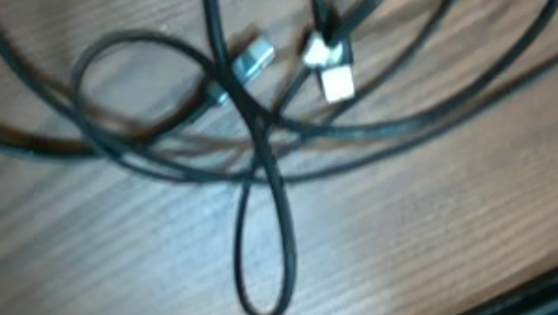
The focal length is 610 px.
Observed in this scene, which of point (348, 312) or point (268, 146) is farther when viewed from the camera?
point (348, 312)

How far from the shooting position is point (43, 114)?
21.8 cm

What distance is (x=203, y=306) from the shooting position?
10.97 inches

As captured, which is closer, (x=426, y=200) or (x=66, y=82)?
(x=66, y=82)

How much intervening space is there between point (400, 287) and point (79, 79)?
188mm

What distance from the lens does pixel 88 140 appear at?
0.723ft

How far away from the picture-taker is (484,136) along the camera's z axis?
10.94 inches

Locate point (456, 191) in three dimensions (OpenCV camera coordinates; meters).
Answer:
(0.085, 0.016, 0.288)

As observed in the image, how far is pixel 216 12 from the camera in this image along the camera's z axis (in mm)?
216

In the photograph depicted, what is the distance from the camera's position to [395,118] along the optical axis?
0.260m

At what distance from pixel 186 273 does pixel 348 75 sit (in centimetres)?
11.1

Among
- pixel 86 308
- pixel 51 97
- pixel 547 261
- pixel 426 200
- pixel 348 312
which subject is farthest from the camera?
pixel 547 261

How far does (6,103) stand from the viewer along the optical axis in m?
0.212

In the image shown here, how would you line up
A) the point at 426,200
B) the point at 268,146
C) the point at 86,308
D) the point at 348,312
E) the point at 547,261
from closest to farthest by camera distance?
the point at 268,146
the point at 86,308
the point at 426,200
the point at 348,312
the point at 547,261

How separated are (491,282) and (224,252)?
0.153 metres

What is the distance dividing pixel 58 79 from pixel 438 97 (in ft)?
0.505

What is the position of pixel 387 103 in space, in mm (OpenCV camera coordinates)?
(46, -23, 256)

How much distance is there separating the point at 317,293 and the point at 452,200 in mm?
79

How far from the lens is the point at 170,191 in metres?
0.247

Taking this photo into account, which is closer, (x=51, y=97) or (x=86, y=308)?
(x=51, y=97)

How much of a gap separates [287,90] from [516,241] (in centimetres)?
15.9

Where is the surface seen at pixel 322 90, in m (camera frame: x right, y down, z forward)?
(0.017, -0.027, 0.243)

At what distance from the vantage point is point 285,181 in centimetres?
26.0
